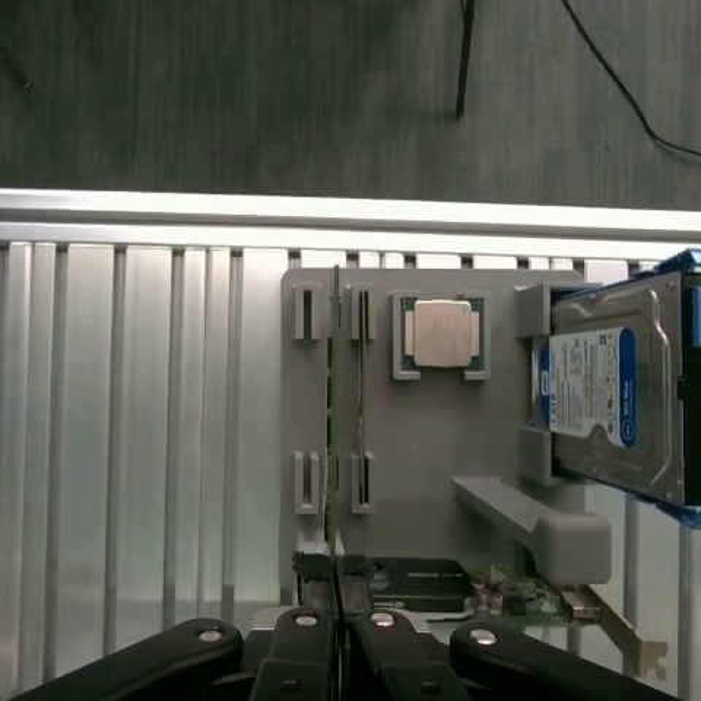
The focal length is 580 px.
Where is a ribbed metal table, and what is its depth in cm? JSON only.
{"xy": [129, 440], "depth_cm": 38.7}
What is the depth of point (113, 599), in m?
0.384
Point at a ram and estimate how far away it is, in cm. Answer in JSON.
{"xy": [333, 422], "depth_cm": 38.0}
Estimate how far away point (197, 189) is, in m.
1.238
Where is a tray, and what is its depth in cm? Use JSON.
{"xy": [422, 440], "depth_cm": 38.6}
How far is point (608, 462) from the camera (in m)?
0.293
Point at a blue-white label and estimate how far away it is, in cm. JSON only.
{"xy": [609, 386], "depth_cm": 29.3}
